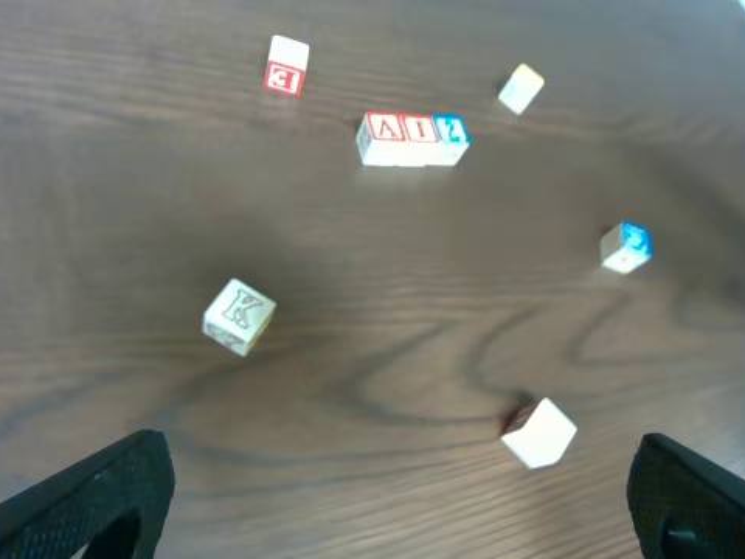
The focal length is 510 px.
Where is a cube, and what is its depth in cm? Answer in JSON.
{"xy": [626, 243], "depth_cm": 43.9}
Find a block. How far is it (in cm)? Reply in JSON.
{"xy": [239, 312], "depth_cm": 29.3}
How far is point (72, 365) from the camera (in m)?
0.28
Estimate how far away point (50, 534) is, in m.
0.07
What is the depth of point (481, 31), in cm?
55.9
